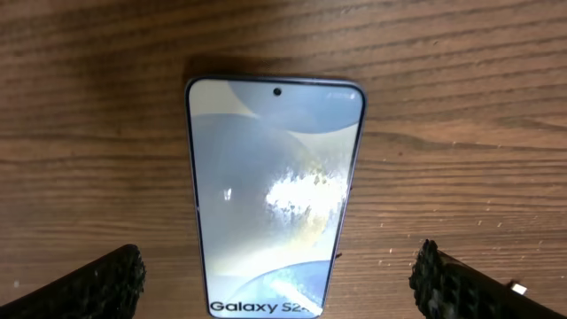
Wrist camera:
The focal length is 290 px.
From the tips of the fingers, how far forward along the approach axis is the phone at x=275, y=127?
Estimated 4.7 cm.
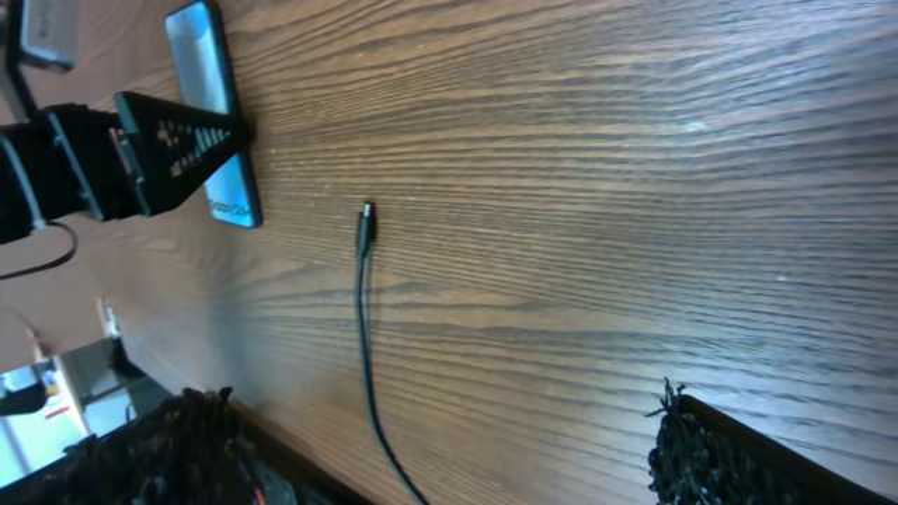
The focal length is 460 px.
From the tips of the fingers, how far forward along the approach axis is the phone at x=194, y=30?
Estimated 27.9 cm.
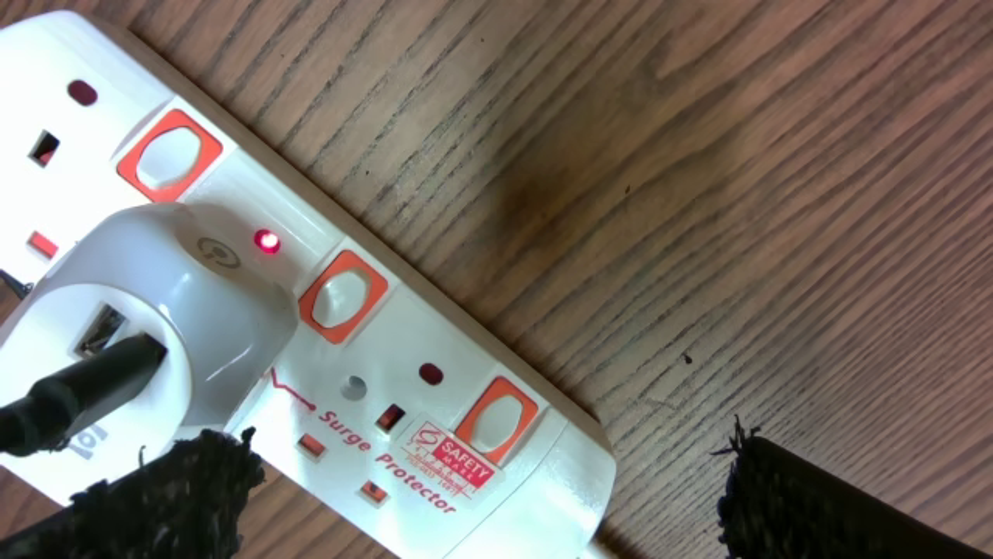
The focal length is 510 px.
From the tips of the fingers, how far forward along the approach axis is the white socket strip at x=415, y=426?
Estimated 3.8 cm.
